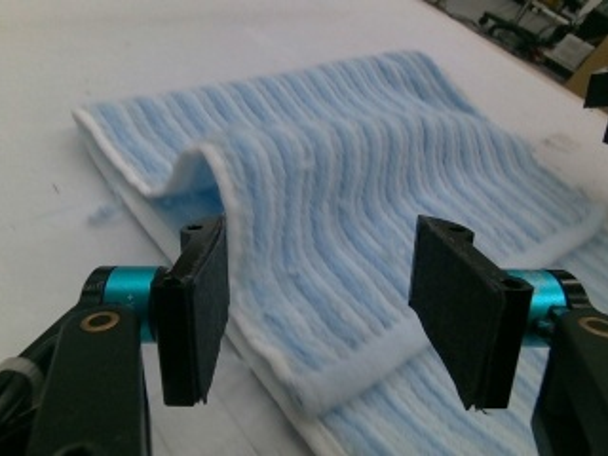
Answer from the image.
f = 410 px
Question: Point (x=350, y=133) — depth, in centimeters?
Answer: approx. 19.1 cm

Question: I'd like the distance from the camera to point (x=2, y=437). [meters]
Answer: approx. 0.053 m

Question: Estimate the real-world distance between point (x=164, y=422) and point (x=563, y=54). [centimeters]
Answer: approx. 357.7 cm

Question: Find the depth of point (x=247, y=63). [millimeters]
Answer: approx. 280 mm

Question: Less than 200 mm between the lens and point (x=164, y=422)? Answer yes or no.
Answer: yes

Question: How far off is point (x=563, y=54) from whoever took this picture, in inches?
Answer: approx. 115.2 in

